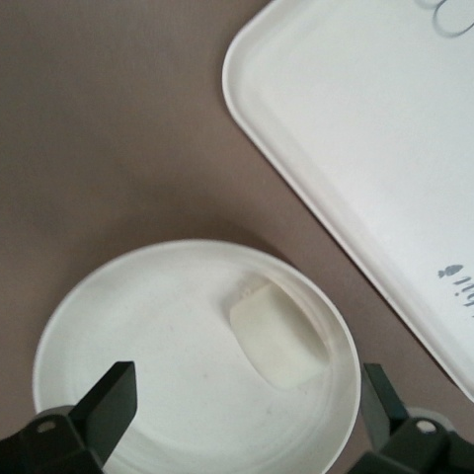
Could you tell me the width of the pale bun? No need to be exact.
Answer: approx. 4 cm
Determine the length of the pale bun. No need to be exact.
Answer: approx. 6 cm
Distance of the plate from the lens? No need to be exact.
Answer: approx. 25 cm
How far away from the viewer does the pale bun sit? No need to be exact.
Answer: approx. 23 cm
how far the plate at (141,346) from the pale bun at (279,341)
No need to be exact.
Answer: approx. 9 cm
